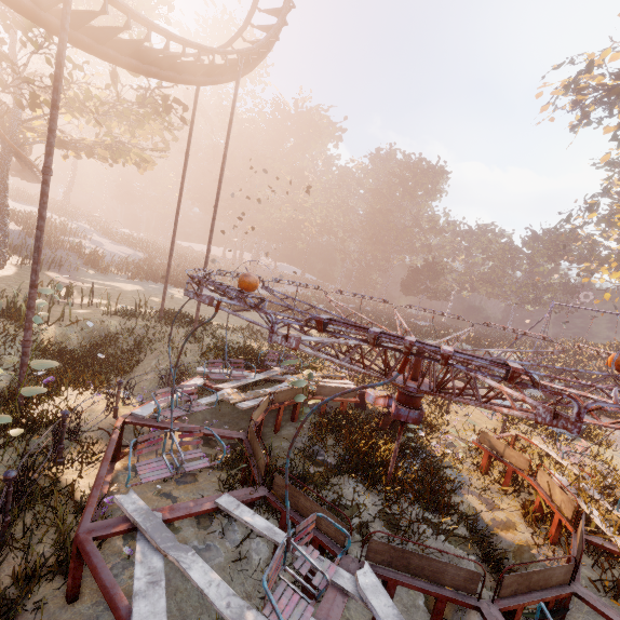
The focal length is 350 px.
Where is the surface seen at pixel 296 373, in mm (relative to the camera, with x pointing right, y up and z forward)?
(-538, -2539, 13840)

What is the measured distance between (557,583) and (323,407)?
672cm

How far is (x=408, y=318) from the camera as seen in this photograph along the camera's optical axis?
1926 inches

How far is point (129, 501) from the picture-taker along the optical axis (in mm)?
4586

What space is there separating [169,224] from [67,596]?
6907cm

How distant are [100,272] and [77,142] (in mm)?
9200

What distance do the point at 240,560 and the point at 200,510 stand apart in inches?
39.8

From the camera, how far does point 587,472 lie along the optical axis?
372 inches

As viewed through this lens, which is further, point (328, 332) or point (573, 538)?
point (573, 538)

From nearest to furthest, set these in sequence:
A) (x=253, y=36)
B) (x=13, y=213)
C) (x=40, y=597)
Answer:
(x=40, y=597)
(x=13, y=213)
(x=253, y=36)

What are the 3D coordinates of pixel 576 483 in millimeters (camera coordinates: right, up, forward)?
(6248, -4071, 8133)

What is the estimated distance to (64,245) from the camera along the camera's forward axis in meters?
28.1

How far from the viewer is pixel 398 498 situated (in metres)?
7.22

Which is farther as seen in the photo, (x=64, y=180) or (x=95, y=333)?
(x=64, y=180)

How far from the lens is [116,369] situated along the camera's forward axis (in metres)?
11.7

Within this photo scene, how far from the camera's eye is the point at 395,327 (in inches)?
1271

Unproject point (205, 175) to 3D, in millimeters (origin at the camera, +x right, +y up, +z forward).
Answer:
(-17668, 22782, 58601)

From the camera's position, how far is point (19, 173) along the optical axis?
29.5 metres

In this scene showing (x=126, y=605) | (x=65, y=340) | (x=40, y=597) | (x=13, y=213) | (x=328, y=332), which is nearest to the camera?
(x=328, y=332)

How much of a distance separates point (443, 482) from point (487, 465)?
7.44 ft

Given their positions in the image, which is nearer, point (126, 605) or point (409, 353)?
point (409, 353)

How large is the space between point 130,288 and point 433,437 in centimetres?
2173

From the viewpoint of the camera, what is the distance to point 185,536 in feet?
18.3
